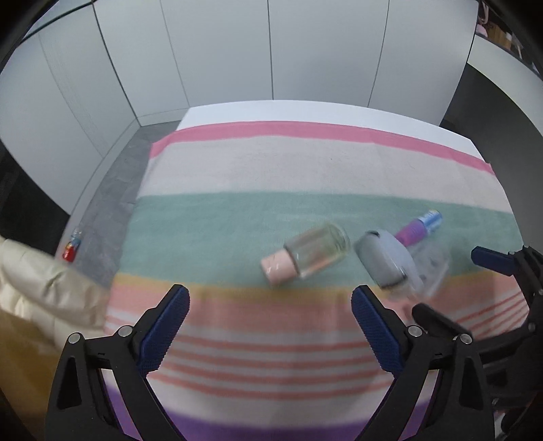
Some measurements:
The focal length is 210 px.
* **measured depth of the grey-blue case at x=387, y=260:** 118mm
* **measured depth of the pink cap at x=279, y=267:** 129mm
* **measured depth of the striped cloth at x=272, y=170:** 195mm
* **measured depth of the purple cap at x=419, y=228:** 143mm
* **measured depth of the point at x=171, y=176:** 199mm
* **measured depth of the point at x=384, y=300:** 135mm
* **true distance the grey-blue case at x=387, y=260 to the point at x=390, y=237:** 15mm
